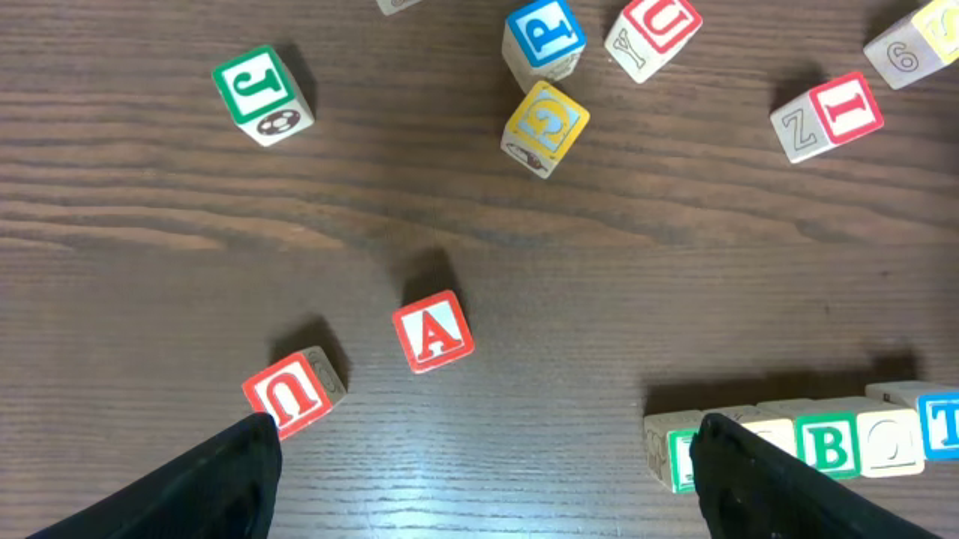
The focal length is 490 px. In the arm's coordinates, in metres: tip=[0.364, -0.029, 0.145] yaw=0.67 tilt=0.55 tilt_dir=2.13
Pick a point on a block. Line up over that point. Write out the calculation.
Block: pixel (432, 330)
Spot straight below the gripper: (460, 365)
Gap right in the picture ≈ -0.014 m
Gap up in the picture ≈ 0.018 m
Picture right, in the arm's axes = (cos(yaw), sin(yaw)) = (cos(0.67), sin(0.67)) = (0.784, 0.621)
Picture up, in the arm's axes = (-sin(yaw), cos(yaw)) = (-0.621, 0.784)
Move = gap right × picture right + gap up × picture up = -0.014 × (0.784, 0.621) + 0.018 × (-0.621, 0.784) = (-0.022, 0.005) m
New position = tip + move = (0.364, -0.029) + (-0.022, 0.005) = (0.342, -0.024) m
Distance to move = √((-0.022)² + 0.005²) = 0.023 m
Lined up before the move (within 0.02 m)? 0.023 ≥ 0.02, so no
